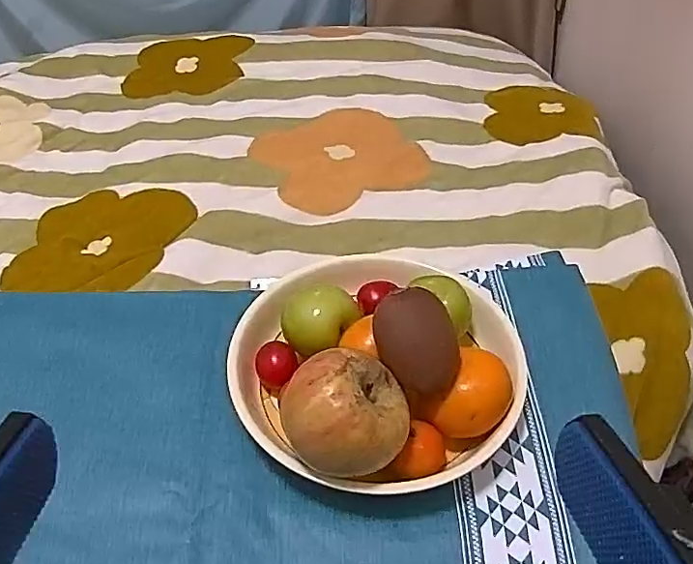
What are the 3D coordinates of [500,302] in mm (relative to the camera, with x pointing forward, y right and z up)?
(474, 125, -17)

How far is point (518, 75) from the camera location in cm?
118.8

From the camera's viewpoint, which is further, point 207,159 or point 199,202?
point 207,159

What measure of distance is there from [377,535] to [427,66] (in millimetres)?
1026

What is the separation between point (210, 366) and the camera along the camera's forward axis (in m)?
0.428

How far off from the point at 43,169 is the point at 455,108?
757mm

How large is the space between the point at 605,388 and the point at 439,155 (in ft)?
2.051

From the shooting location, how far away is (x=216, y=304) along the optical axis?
1.564 ft

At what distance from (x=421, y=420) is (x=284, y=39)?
107.8cm

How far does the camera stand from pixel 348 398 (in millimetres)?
305

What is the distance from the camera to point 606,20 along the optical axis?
45.44 inches

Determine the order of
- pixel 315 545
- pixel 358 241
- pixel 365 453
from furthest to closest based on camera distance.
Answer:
pixel 358 241, pixel 315 545, pixel 365 453

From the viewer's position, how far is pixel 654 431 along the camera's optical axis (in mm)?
632

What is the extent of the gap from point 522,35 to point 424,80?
54.1 centimetres

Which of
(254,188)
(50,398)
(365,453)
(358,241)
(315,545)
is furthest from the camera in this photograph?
(254,188)

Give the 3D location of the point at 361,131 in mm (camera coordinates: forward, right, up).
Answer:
(1000, 28, 259)

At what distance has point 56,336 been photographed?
44.5 centimetres

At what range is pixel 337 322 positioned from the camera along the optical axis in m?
0.397

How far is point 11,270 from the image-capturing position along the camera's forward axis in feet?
2.515

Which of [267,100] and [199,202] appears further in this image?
[267,100]

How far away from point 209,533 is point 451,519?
149mm

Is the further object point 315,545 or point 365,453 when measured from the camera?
point 315,545

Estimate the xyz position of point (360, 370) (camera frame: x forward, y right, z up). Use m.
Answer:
(0.323, 0.008, -0.048)
